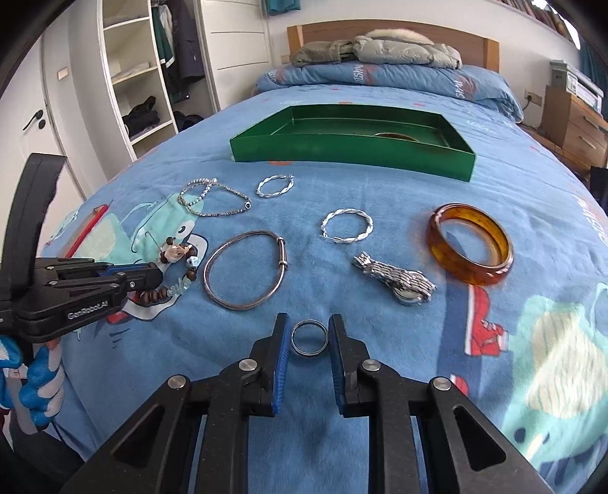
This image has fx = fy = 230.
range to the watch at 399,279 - 13 cm.
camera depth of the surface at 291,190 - 22 cm.
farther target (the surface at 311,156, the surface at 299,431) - The surface at 311,156.
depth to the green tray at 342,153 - 24 cm.
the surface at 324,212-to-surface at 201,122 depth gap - 48 cm.
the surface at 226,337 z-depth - 13 cm.
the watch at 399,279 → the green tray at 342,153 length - 17 cm.
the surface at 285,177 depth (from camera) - 24 cm.
